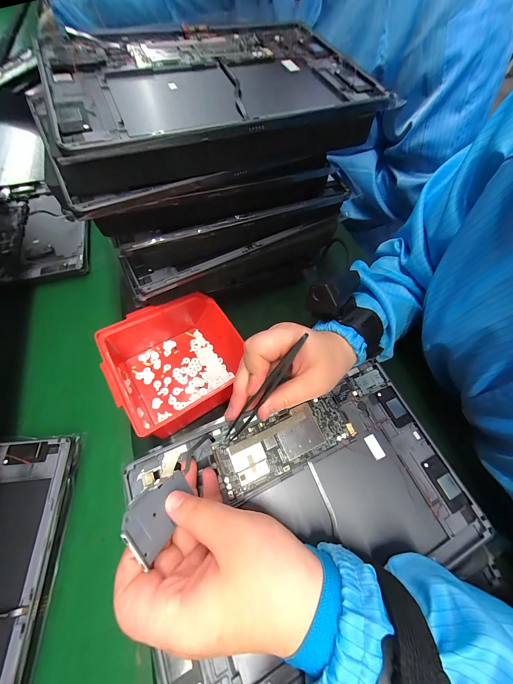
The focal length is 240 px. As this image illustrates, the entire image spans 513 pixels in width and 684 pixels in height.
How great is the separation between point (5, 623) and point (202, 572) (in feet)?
0.650

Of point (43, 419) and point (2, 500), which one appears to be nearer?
point (2, 500)

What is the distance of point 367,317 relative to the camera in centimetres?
24.4

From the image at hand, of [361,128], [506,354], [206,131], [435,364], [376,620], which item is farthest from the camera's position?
[435,364]

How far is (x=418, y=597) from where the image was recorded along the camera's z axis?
14.2cm

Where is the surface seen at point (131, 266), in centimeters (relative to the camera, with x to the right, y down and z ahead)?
(-12.6, -7.6, 24.4)

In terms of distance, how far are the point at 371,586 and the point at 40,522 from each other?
10.62 inches

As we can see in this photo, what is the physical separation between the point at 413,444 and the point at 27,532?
13.97 inches

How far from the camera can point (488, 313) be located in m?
0.194

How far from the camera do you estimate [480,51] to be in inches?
10.42

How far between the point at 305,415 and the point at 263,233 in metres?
0.200

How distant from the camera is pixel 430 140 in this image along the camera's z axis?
12.88 inches

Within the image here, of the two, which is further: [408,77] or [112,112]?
[408,77]

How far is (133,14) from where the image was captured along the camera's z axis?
0.464m

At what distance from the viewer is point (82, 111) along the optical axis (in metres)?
0.163

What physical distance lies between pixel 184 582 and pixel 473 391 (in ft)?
0.871

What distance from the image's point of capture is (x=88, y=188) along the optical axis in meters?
0.168

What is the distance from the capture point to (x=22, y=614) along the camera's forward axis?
0.188 meters

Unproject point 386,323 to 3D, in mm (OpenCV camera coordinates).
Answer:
(136, -19, 253)

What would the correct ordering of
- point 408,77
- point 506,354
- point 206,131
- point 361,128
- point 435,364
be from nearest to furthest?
point 206,131 → point 506,354 → point 361,128 → point 435,364 → point 408,77

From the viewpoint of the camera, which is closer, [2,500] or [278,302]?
[2,500]

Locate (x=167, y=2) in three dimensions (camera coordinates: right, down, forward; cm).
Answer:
(-15.4, -58.6, 41.7)

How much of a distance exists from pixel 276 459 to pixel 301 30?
41.8 cm
